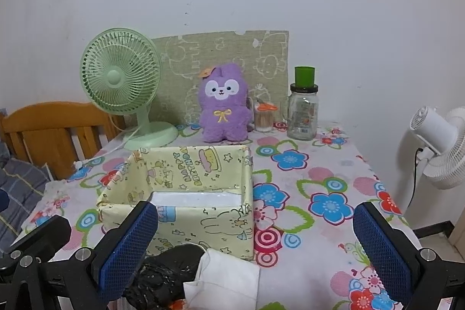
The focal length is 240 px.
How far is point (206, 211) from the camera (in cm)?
23.7
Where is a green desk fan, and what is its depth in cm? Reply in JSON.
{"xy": [119, 63], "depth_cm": 44.7}
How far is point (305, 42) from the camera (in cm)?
63.9
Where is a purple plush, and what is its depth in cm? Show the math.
Location: (223, 91)
Endpoints: (199, 104), (246, 101)
Apparent span = sqrt((246 - 199)**2 + (104 - 101)**2) = 47 px
True span ~ 12.6 cm
Depth = focal length * true span / apparent span = 240 * 12.6 / 47 = 64.3 cm
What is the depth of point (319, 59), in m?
0.66
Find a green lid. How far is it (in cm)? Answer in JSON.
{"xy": [304, 73], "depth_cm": 54.9}
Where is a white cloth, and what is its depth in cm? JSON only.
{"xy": [221, 294], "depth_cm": 19.7}
